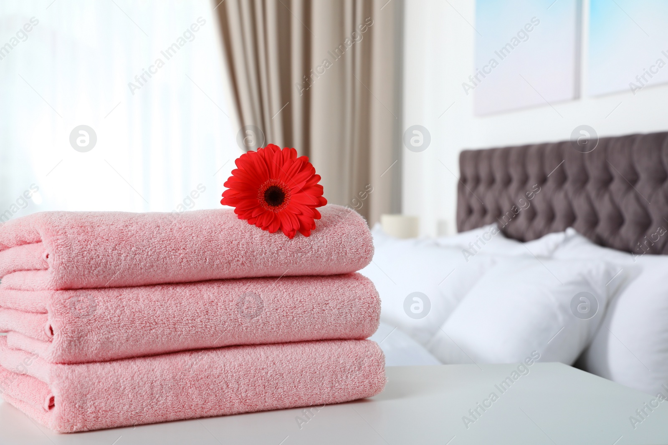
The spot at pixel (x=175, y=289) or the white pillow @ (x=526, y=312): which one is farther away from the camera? white pillow @ (x=526, y=312)
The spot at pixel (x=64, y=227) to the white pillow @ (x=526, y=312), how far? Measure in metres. 1.45
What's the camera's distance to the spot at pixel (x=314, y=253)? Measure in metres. 1.57
